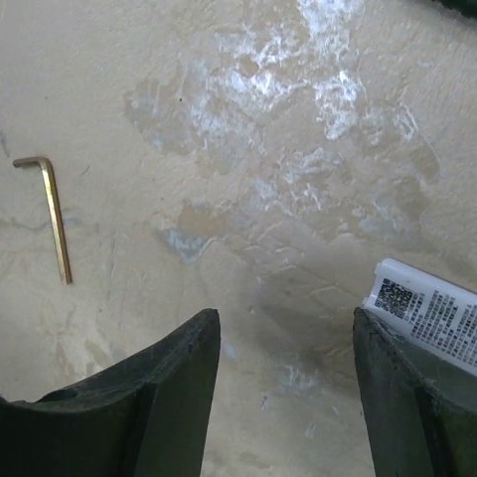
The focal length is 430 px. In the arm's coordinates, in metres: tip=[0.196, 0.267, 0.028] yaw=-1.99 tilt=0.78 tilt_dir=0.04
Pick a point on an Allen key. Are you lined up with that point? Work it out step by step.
Allen key: pixel (30, 161)
Going straight down, the gripper lands at: (300, 310)
Offset right in the image: about -0.133 m
Offset up in the image: about 0.058 m
Image right, in the arm's axes = (cos(yaw), sin(yaw)) = (cos(-1.99), sin(-1.99)) = (-0.407, -0.913)
Image up, in the arm's axes = (-sin(yaw), cos(yaw)) = (0.913, -0.407)
Move = offset right * image right + offset up * image up = -0.133 * (-0.407, -0.913) + 0.058 * (0.913, -0.407) = (0.107, 0.098) m
Target = tip + move = (0.196, 0.267) + (0.107, 0.098) = (0.303, 0.365) m
Length of the move = sqrt(0.107^2 + 0.098^2) = 0.145 m
Lined up (within 0.02 m)? 0.145 >= 0.02, so no
